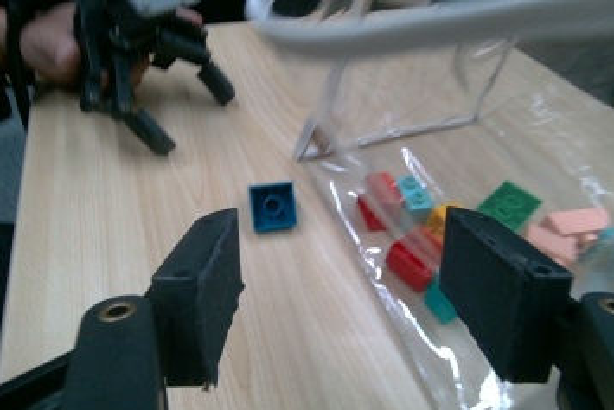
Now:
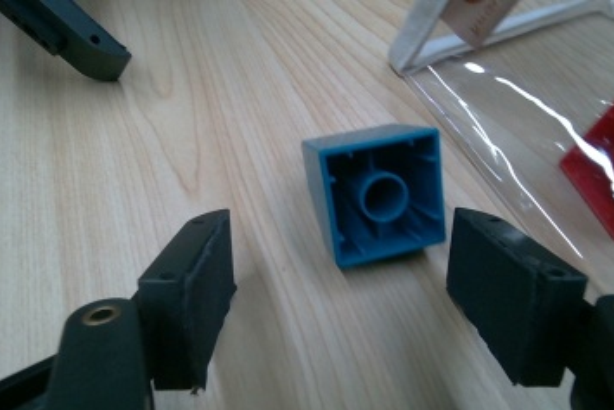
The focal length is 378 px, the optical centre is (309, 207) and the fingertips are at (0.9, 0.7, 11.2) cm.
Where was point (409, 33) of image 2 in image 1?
[299, 144]
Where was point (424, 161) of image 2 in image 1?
[288, 193]
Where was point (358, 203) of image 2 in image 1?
[263, 207]
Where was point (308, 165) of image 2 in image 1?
[248, 195]
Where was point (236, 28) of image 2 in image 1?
[224, 133]
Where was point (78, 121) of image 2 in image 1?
[148, 173]
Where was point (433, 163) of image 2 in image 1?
[291, 193]
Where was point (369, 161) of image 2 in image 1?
[269, 193]
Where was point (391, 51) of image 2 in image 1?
[294, 151]
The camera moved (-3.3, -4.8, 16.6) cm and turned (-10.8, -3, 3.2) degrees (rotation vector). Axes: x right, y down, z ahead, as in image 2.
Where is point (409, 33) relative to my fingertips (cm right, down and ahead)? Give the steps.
In image 1: (299, 144)
Lens distortion: small
Without the rotation = (299, 144) rotated by (10.8, 3, -3.2) degrees = (313, 68)
Disparity in x = 313 - 409 = -96 px
Pixels from centre = 313 - 309 = 4 px
Depth = (focal length · move right - pixels from centre · move ahead) / disparity = (378 · (-3.3) - 4 · 16.6) / (-96) = (-1247.4 - 66.4) / (-96) = -1313.8 / (-96) = 13.7 cm
Right of the camera = (x - centre x) · depth / focal length = (409 - 309) · 13.7 / 378 = 3.6 cm
Down from the camera = (y - centre y) · depth / focal length = (33 - 207) · 13.7 / 378 = -6.3 cm
Offset = (right, down, depth) - fingertips = (3.6, -6.3, 13.7) - (0.9, 0.7, 11.2) = (2.7, -7.0, 2.5) cm
Between the fingers? no
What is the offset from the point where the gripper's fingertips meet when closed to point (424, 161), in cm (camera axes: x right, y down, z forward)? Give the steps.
In image 1: (288, 193)
Lens distortion: small
Without the rotation = (288, 193) rotated by (10.8, 3, -3.2) degrees = (305, 121)
Disparity in x = 305 - 424 = -119 px
Pixels from centre = 305 - 309 = -4 px
Depth = (focal length · move right - pixels from centre · move ahead) / disparity = (378 · (-3.3) - (-4) · 16.6) / (-119) = (-1247.4 - (-66.4)) / (-119) = -1181 / (-119) = 9.9 cm
Right of the camera = (x - centre x) · depth / focal length = (424 - 309) · 9.9 / 378 = 3.0 cm
Down from the camera = (y - centre y) · depth / focal length = (161 - 207) · 9.9 / 378 = -1.2 cm
Offset = (right, down, depth) - fingertips = (3.0, -1.2, 9.9) - (0.9, 0.7, 11.2) = (2.1, -1.9, -1.3) cm
Between the fingers? no
